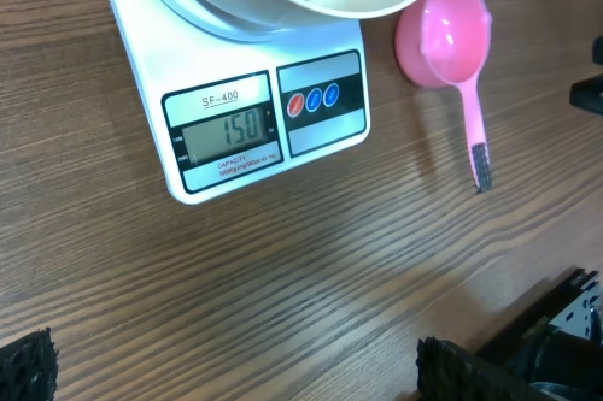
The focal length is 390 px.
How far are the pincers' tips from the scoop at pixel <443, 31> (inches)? 12.4 inches
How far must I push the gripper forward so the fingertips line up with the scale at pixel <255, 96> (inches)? 6.3 inches
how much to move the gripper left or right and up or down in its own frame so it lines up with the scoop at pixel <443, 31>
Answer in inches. right by 6.0 inches and up by 2.7 inches
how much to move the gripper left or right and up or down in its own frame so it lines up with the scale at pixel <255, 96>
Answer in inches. right by 0.2 inches and up by 1.4 inches
